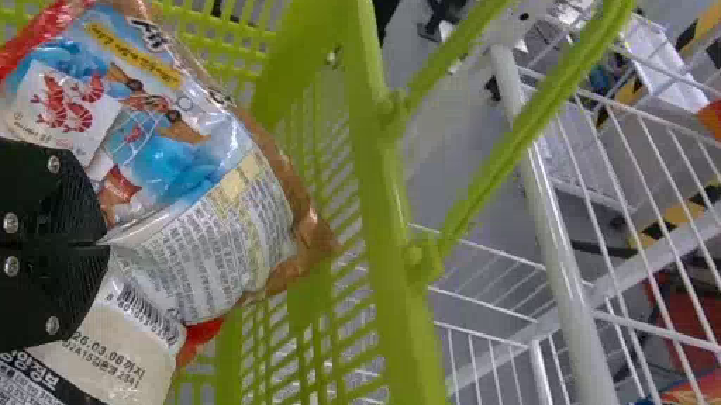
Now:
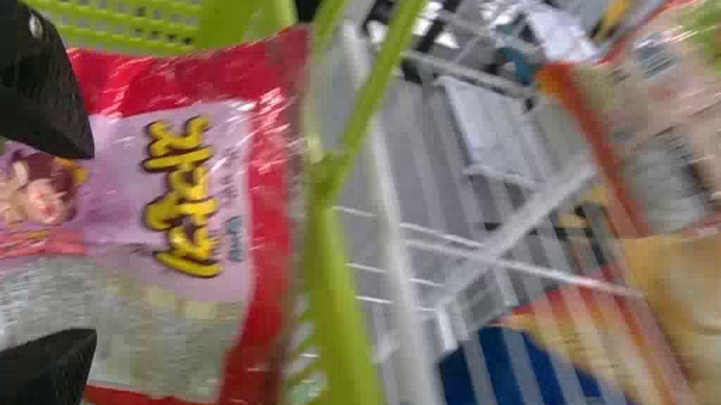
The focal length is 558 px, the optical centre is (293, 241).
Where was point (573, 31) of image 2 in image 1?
[659, 41]
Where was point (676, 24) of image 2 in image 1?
out of view
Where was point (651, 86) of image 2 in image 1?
out of view
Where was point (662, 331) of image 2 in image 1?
out of view
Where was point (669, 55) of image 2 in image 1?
out of view
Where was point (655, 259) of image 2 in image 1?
out of view
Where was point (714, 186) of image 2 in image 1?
out of view
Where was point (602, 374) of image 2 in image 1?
out of view
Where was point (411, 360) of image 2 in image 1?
out of view
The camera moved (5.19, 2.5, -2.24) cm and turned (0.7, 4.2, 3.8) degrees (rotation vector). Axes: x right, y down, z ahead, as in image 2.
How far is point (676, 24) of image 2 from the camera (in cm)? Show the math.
In image 1: out of view, so can't triangulate
Depth by eye ≈ 31.7 cm
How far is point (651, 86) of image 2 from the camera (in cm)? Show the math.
In image 1: out of view, so can't triangulate
Depth by eye ≈ 31.5 cm
